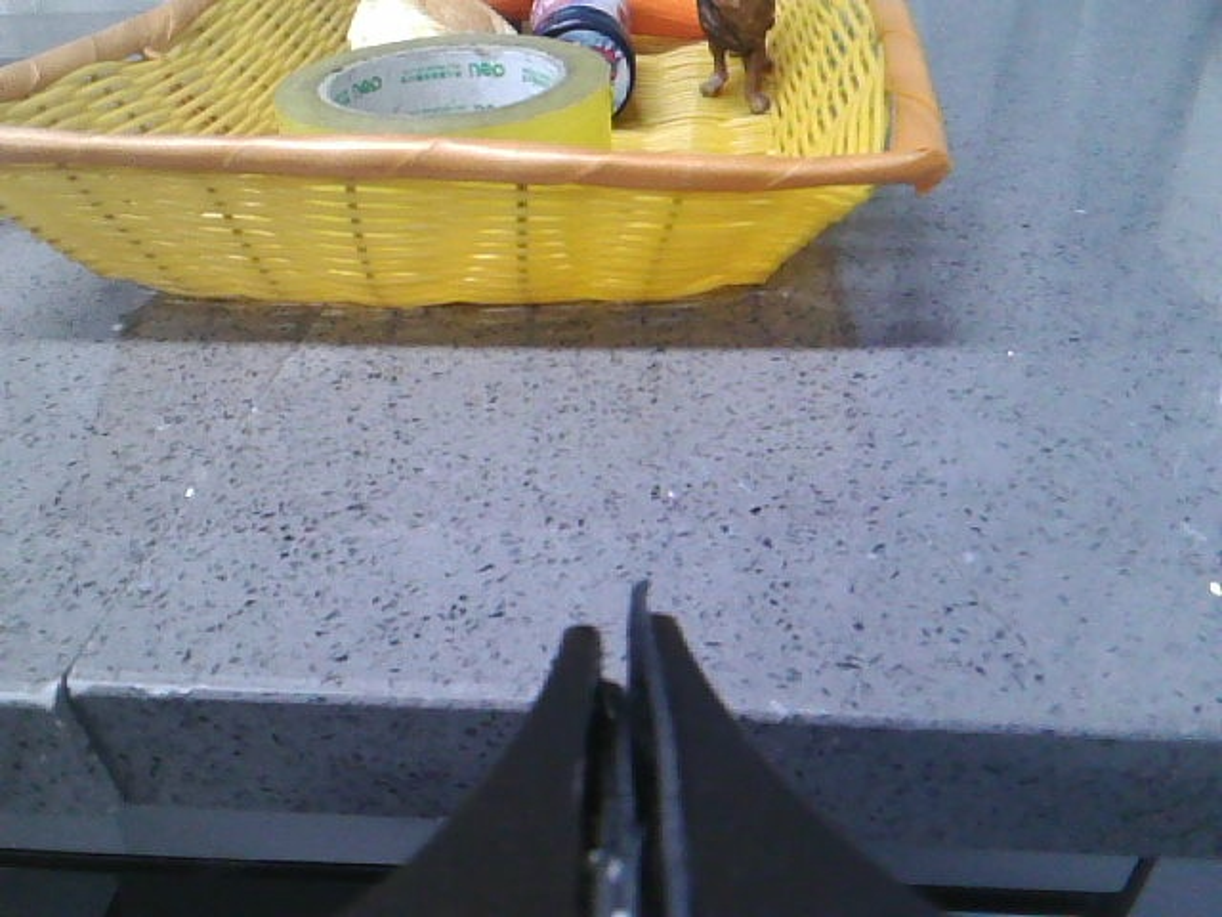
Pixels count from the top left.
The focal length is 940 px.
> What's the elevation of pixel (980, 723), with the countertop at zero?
roughly 0.0 cm
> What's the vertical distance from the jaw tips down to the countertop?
roughly 4.8 cm
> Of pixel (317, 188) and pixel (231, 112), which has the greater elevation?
pixel (317, 188)
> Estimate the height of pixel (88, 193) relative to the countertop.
roughly 4.6 cm
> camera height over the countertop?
roughly 14.2 cm
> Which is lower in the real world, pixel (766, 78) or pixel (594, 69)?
pixel (766, 78)
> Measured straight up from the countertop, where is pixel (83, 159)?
roughly 5.7 cm
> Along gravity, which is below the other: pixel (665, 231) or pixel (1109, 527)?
pixel (1109, 527)
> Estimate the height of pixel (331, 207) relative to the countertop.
roughly 4.2 cm
